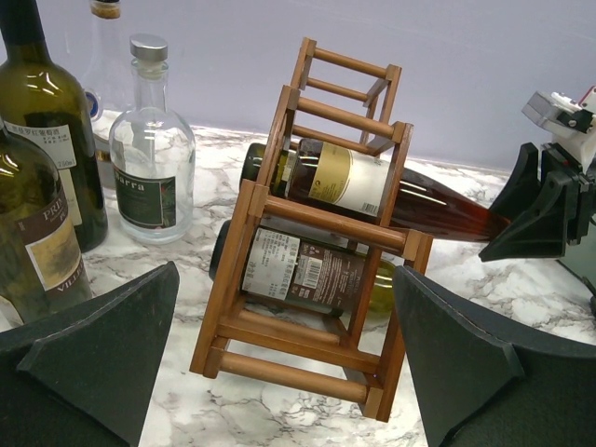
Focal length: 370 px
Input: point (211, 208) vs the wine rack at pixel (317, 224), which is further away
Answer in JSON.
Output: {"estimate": "point (211, 208)"}
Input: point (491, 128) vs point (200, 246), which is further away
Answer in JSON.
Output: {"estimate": "point (491, 128)"}
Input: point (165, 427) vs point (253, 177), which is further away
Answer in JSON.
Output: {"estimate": "point (253, 177)"}
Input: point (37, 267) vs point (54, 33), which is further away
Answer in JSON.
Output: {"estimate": "point (54, 33)"}
